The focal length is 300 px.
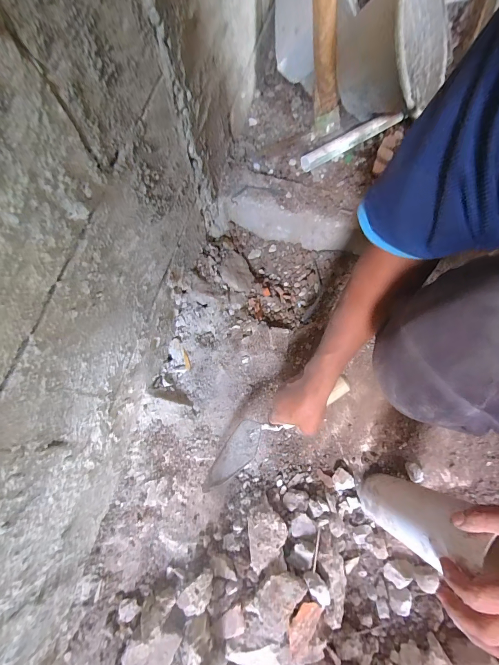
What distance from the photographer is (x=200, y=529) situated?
21.70 inches

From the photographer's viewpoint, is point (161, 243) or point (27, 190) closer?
point (27, 190)

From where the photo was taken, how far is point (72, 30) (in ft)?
0.827

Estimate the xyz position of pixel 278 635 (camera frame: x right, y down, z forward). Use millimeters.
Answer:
(45, 452, 442)

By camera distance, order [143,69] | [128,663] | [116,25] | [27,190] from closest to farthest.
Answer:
[27,190] < [116,25] < [143,69] < [128,663]

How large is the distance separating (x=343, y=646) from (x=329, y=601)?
3.18 inches

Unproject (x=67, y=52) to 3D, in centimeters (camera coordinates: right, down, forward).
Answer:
(-14.5, -22.4, 25.4)

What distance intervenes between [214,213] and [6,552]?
617mm

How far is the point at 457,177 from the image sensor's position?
22.0 centimetres

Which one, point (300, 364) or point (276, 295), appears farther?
point (276, 295)

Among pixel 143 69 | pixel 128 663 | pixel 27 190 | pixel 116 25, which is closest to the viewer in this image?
pixel 27 190

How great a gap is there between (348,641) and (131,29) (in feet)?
2.748

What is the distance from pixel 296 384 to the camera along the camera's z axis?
46.9cm

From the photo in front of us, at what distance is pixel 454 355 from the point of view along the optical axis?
24.3cm

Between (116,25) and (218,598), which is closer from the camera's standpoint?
(116,25)

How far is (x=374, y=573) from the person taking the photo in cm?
51.6

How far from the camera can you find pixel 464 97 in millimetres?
189

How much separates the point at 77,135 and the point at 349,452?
614 mm

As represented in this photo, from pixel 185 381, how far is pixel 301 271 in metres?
0.362

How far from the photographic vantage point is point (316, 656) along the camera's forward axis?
0.442m

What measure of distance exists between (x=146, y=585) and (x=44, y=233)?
1.900ft

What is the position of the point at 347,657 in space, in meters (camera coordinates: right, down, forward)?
(0.151, 0.500, 0.452)

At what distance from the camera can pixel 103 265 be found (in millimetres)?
360
